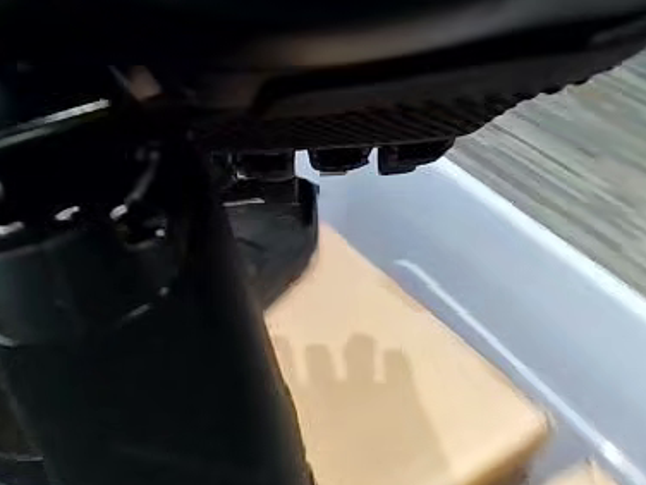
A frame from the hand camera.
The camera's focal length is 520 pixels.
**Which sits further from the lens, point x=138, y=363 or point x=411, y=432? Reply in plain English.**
The more distant is point x=411, y=432.

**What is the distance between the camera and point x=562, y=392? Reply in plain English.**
Point x=562, y=392 sits about 30.6 cm away.

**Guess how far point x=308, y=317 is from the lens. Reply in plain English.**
Looks like 35.6 cm.

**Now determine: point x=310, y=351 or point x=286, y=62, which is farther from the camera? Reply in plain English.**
Point x=310, y=351.

